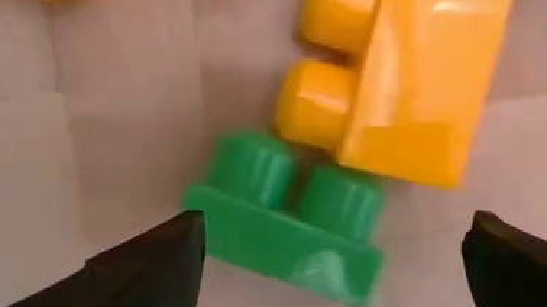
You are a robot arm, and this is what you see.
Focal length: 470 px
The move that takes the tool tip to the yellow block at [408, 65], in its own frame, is two centimetres to the right, three centimetres up and five centimetres forward.
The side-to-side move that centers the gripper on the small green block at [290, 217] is one centimetre to the left.
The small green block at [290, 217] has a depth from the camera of fifteen centimetres.
